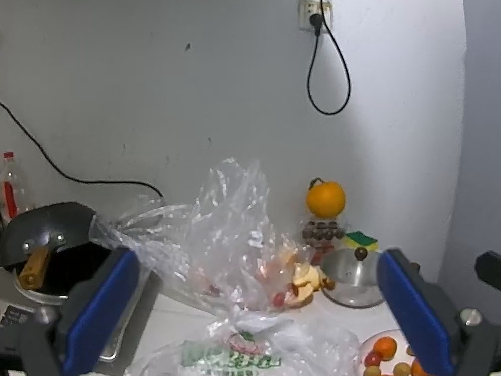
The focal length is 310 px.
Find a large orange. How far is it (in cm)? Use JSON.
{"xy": [325, 198], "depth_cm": 71.0}
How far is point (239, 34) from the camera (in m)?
0.736
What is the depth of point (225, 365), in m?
0.408
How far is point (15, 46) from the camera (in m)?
0.648
